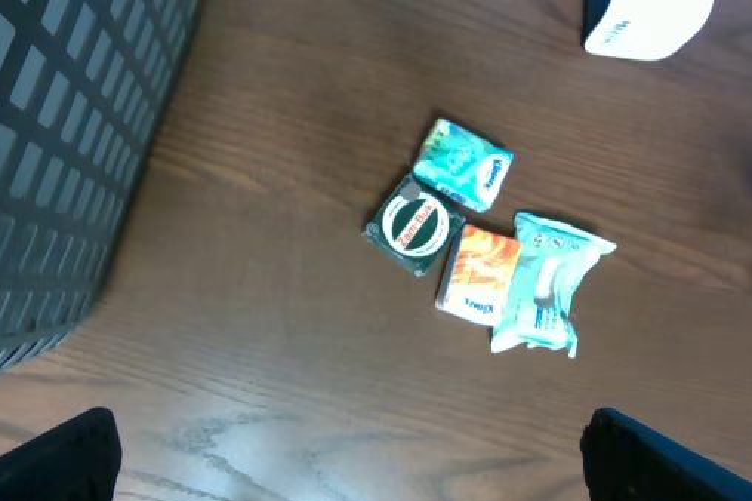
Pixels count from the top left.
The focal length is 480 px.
Query: How much is the width of the green packet at [413, 227]?
Result: Probably around 63 mm.
